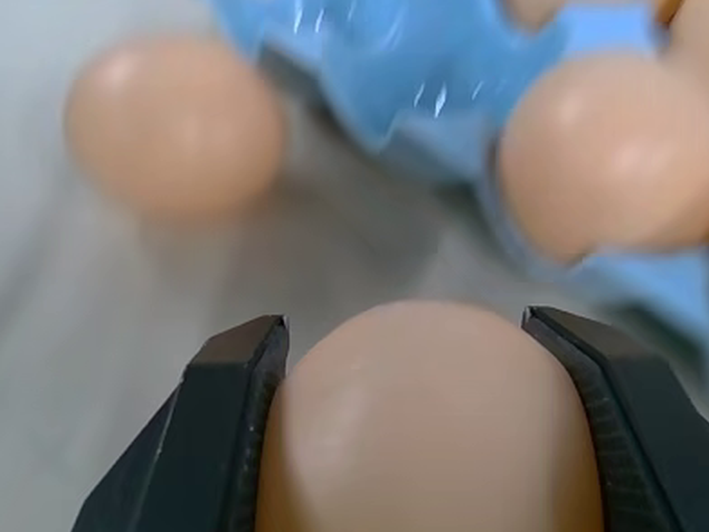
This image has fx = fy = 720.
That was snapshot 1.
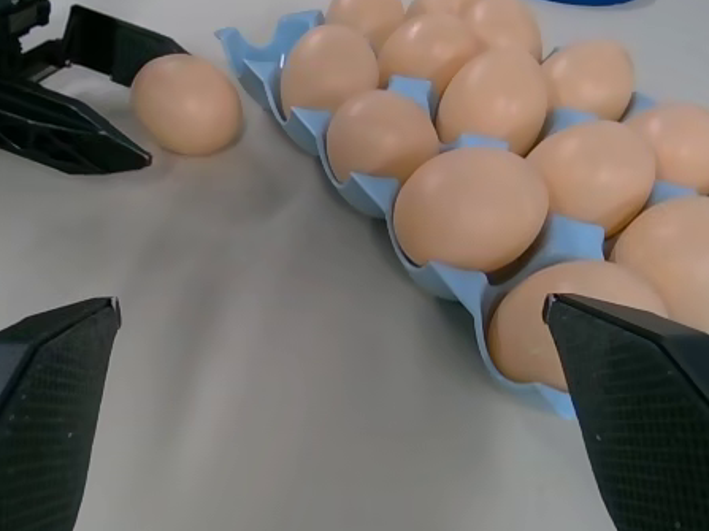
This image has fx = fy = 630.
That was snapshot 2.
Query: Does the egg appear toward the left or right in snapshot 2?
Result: right
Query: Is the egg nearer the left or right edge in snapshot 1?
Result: left
